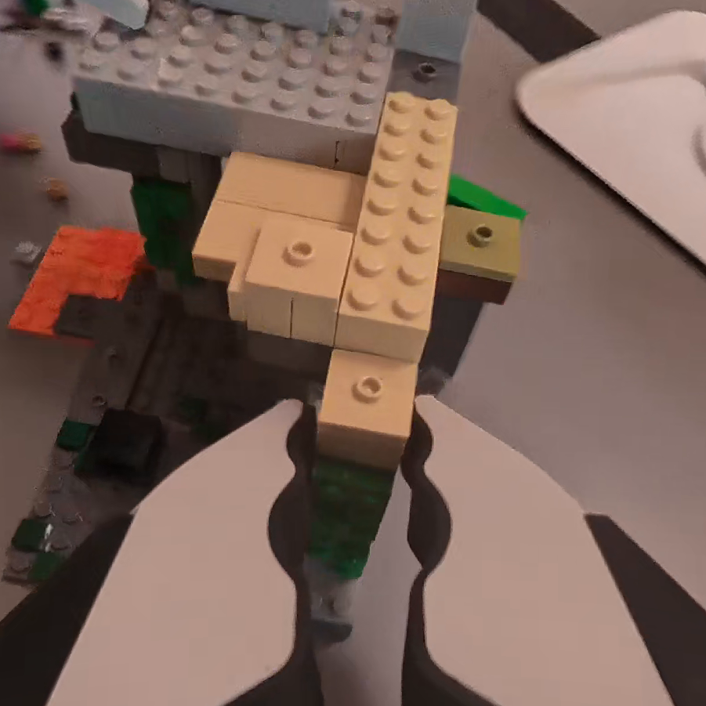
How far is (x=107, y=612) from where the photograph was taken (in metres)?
0.074

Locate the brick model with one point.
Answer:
[324, 217]

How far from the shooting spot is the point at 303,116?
0.462 feet

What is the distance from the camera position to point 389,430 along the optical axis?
4.25 inches

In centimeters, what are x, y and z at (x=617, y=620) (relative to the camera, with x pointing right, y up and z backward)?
(3.2, -3.3, -7.2)

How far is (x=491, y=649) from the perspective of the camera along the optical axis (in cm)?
6.9

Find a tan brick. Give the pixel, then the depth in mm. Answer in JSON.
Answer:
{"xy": [366, 404], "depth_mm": 111}

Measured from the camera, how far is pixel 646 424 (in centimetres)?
22.1

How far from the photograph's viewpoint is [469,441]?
0.110 metres

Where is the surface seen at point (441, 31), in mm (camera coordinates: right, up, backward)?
(20, 70, -156)

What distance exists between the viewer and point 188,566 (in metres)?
0.082

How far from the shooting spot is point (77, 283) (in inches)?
9.08
